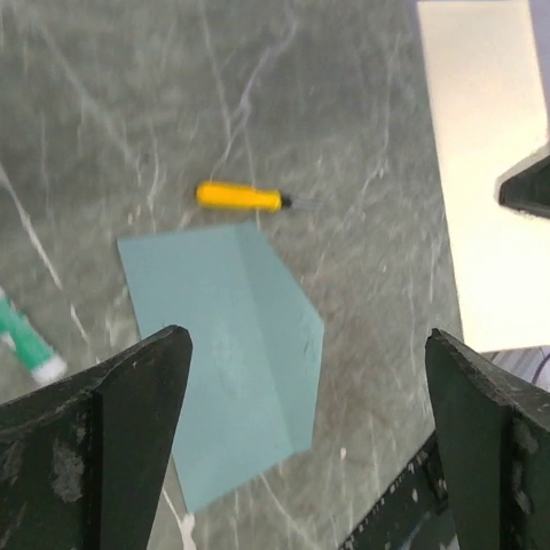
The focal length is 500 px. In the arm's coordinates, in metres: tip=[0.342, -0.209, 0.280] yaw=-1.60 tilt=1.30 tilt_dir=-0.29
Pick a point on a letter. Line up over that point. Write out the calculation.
Letter: at (486, 126)
Where the gripper would land: (53, 387)
Gap right in the picture ≈ 0.108 m
Gap up in the picture ≈ 0.121 m
Picture right, in the arm's axes = (cos(yaw), sin(yaw)) = (cos(-1.60), sin(-1.60)) = (-0.029, -1.000)
Picture up, in the arm's axes = (-sin(yaw), cos(yaw)) = (1.000, -0.029)
Move = gap right * picture right + gap up * picture up = 0.108 * (-0.029, -1.000) + 0.121 * (1.000, -0.029) = (0.118, -0.112) m
Target = tip + move = (0.342, -0.209) + (0.118, -0.112) = (0.460, -0.321) m
Length of the move = sqrt(0.118^2 + (-0.112)^2) = 0.163 m
Lined up already (within 0.02 m)? 0.163 >= 0.02, so no
